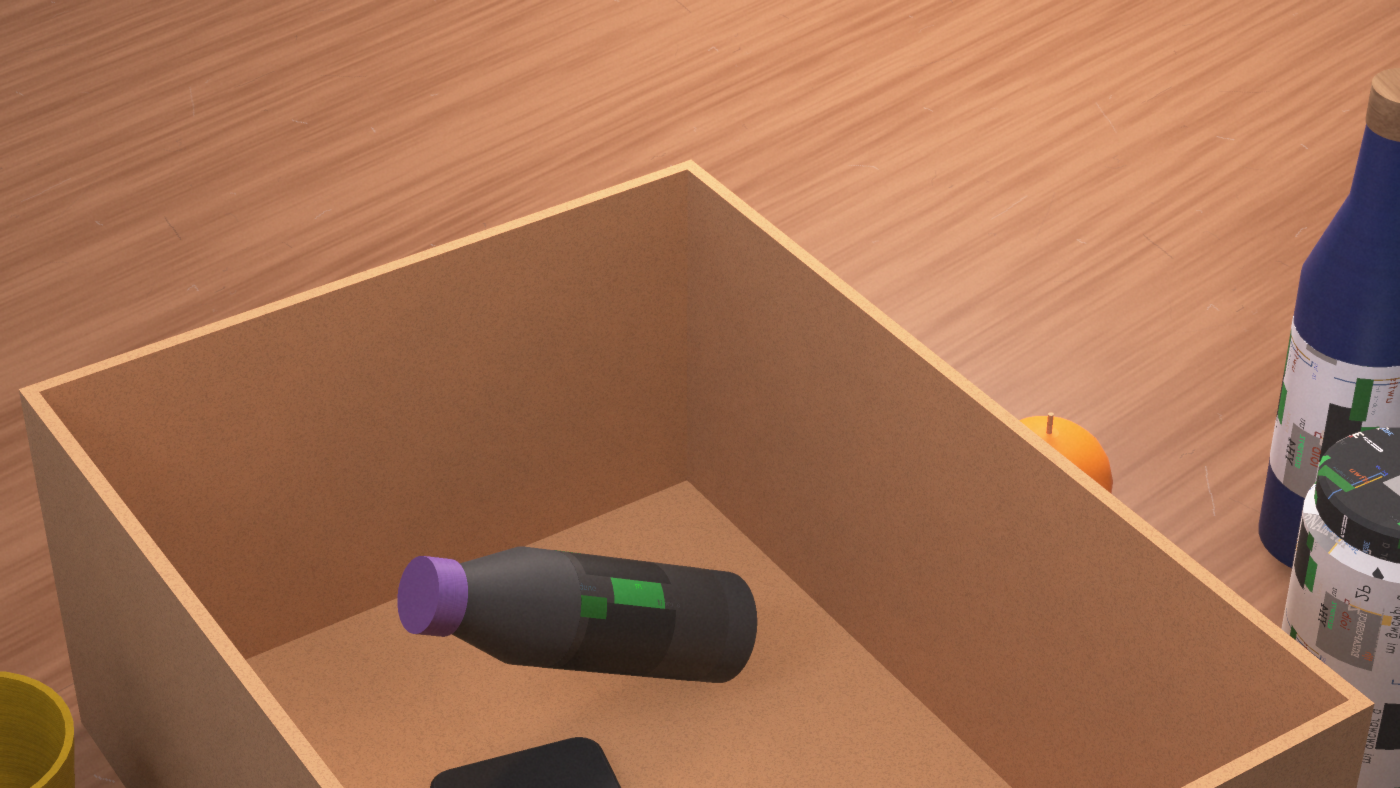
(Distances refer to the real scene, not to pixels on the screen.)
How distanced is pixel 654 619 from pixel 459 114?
0.51 m

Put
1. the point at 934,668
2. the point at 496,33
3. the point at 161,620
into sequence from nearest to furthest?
the point at 161,620 → the point at 934,668 → the point at 496,33

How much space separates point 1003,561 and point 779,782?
0.14m

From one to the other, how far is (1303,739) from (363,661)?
0.43 meters

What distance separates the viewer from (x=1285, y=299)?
132.8 centimetres

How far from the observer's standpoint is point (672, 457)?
3.901ft

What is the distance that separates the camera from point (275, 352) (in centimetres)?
102.8

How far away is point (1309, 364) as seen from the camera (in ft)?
3.61

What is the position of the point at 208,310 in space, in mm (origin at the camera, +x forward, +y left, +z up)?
(1316, 247, 42)

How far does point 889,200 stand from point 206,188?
0.37m

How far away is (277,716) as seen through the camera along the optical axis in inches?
32.87

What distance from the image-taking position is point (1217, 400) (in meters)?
1.26

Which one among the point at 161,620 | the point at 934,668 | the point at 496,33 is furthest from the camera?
the point at 496,33

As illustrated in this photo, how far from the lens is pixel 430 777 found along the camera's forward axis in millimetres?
1048

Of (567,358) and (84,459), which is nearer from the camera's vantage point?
(84,459)

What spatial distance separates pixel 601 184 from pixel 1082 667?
20.85 inches

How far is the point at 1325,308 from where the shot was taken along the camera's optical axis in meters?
1.08

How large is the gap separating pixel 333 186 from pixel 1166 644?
2.107 ft

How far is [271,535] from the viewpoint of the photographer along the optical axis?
1076mm

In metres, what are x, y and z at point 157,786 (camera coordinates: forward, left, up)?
(0.998, 0.207, -0.150)

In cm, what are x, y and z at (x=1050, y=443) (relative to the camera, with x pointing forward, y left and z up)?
(114.0, -15.3, -2.2)
